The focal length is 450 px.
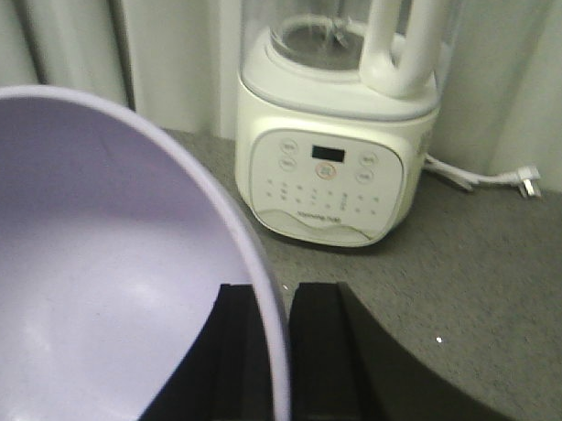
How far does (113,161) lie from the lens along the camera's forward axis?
5.23 inches

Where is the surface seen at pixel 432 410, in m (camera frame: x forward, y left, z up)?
(0.065, -0.021, -0.028)

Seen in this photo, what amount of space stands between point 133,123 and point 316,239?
380 mm

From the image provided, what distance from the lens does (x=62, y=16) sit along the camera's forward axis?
58.2 cm

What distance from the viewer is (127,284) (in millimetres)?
159

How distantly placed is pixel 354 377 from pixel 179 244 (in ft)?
0.270

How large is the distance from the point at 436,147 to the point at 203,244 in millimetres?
530

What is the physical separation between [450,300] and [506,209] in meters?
0.185

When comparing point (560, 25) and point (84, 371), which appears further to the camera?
point (560, 25)

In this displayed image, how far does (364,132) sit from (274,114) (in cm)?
8.2

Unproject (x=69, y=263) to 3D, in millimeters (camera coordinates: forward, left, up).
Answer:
(160, 74, -18)

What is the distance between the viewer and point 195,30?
0.567 meters

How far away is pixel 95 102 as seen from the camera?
11.1 centimetres

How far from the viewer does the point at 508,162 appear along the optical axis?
605 millimetres

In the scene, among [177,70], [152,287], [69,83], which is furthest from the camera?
[69,83]

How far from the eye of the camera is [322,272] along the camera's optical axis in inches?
18.97

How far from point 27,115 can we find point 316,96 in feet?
1.010

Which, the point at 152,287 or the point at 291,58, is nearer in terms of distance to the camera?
the point at 152,287

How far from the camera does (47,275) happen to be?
0.160m

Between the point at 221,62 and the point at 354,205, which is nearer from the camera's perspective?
the point at 354,205

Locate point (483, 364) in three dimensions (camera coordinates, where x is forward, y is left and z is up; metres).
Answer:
(0.416, -0.183, -0.139)

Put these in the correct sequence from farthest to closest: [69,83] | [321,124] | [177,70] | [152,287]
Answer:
[69,83], [177,70], [321,124], [152,287]

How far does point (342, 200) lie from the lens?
442 millimetres
